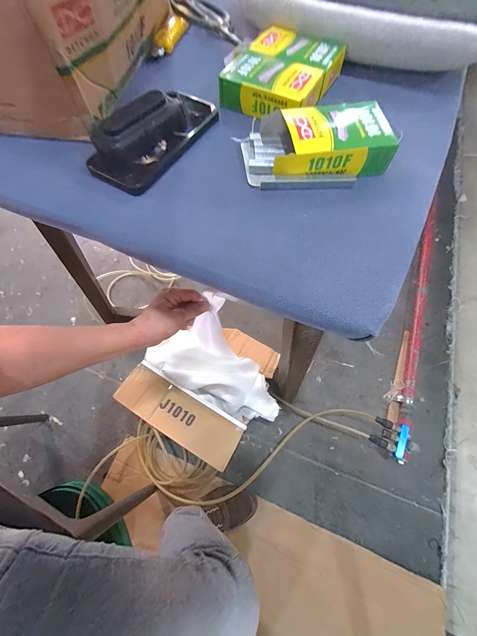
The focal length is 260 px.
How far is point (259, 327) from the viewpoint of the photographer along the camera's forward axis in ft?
3.30

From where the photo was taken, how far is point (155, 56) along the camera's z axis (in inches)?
15.56

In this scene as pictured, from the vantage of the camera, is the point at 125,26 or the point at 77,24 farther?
the point at 125,26

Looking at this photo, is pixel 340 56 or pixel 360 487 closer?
pixel 340 56

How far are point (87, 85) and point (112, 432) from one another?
91.6 centimetres

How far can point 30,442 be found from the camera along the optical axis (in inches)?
34.59

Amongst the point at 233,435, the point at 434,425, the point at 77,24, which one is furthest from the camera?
the point at 434,425

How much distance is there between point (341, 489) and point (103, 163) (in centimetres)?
96.9

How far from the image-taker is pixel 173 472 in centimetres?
81.1

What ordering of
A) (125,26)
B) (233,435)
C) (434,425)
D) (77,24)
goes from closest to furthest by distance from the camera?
(77,24) < (125,26) < (233,435) < (434,425)

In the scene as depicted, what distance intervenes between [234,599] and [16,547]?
0.29 meters

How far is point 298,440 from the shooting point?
0.84 metres

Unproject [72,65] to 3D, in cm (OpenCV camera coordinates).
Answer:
(-17.6, -26.6, 27.4)

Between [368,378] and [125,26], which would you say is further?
[368,378]

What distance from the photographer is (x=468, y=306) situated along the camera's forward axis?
39.24 inches

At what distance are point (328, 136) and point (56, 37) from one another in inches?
11.06

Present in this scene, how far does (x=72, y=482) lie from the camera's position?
2.621 feet

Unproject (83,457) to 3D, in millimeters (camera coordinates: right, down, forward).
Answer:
(-512, 461, 856)

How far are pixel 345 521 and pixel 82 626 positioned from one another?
0.70 meters

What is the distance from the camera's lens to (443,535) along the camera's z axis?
73.4 cm

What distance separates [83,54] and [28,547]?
1.957ft

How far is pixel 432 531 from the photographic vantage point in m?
0.74

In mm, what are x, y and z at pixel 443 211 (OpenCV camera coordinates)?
(928, -479, 1174)
